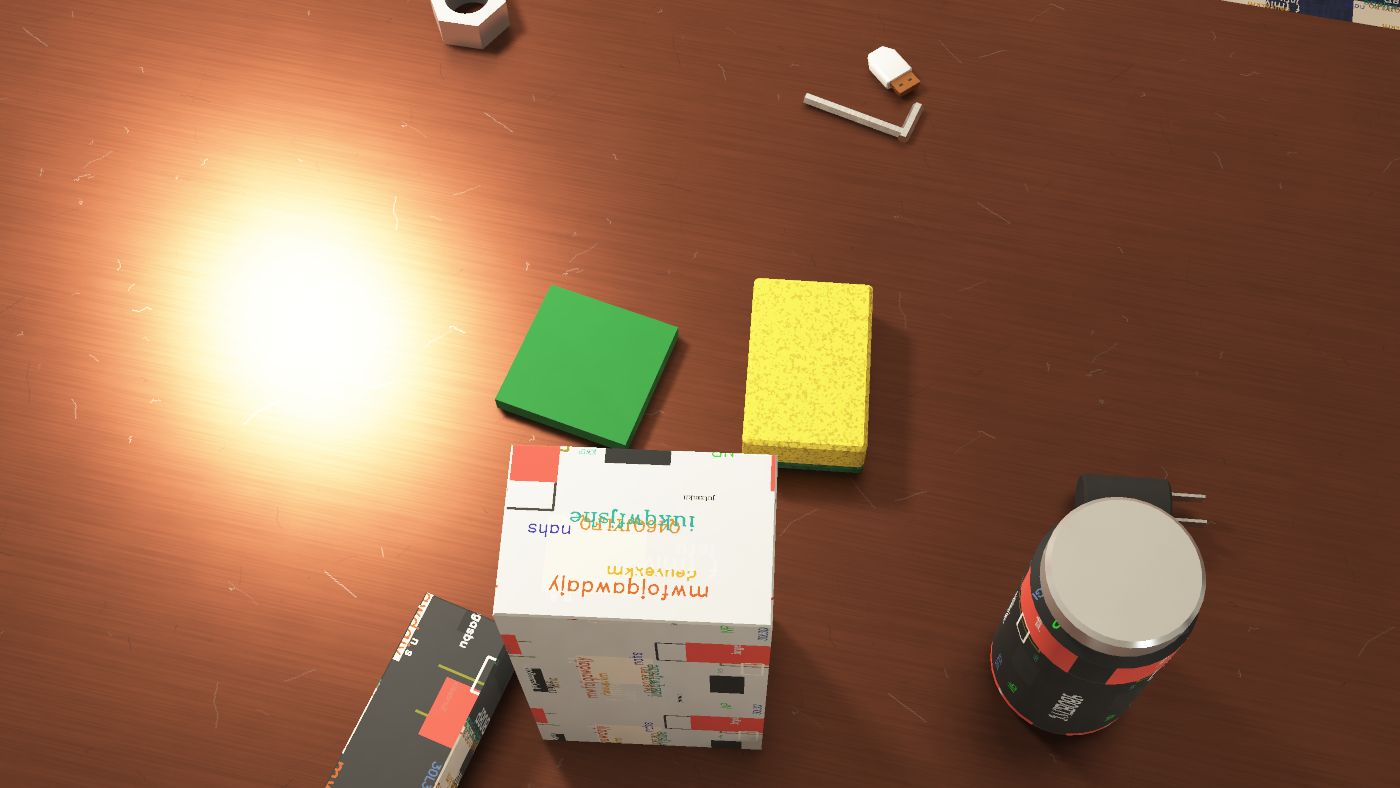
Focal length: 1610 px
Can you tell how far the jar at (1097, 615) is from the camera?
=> 61.4 cm.
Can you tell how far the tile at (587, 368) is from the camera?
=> 79.9 cm.
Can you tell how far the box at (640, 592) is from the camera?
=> 56.9 cm.
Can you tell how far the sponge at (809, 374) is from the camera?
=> 77.5 cm.
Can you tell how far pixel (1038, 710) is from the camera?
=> 70.2 cm.
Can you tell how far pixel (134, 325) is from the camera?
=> 82.3 cm.
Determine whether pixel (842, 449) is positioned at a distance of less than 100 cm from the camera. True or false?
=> True.
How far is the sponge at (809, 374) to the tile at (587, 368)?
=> 11.1 cm.
